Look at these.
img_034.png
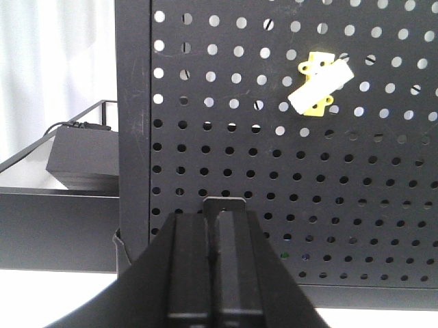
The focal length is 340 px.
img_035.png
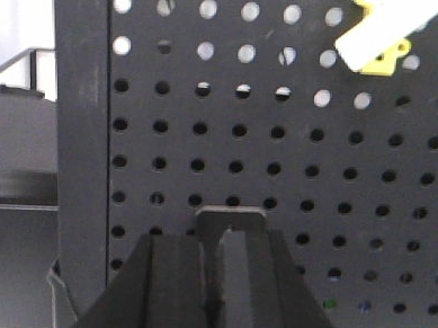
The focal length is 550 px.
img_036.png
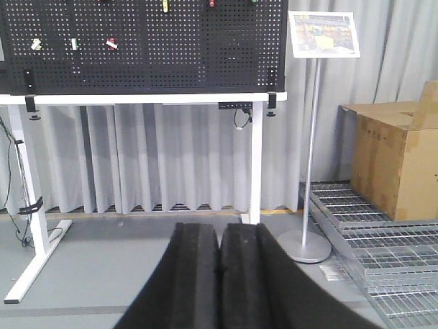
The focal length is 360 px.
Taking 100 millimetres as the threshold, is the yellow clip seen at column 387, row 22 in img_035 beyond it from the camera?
Yep.

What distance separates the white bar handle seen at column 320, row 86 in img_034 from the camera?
Approximately 193 millimetres.

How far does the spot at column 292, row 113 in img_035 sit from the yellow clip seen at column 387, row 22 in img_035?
Approximately 49 millimetres.

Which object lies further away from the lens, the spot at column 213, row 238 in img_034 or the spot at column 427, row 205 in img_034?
The spot at column 427, row 205 in img_034.

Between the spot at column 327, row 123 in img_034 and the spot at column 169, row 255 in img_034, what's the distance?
Approximately 160 millimetres.

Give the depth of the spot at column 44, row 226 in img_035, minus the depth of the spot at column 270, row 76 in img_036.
-1061 millimetres.

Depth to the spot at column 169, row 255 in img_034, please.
Approximately 84 millimetres.

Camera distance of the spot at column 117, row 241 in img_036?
Approximately 1921 millimetres.

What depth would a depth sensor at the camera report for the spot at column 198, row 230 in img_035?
Approximately 231 millimetres.

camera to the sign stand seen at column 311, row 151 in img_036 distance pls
Approximately 1686 millimetres.

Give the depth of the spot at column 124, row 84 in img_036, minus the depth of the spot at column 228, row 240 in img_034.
1202 millimetres.

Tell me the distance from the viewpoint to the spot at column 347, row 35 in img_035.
Approximately 196 millimetres.

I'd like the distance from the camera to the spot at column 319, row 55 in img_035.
Approximately 208 millimetres.

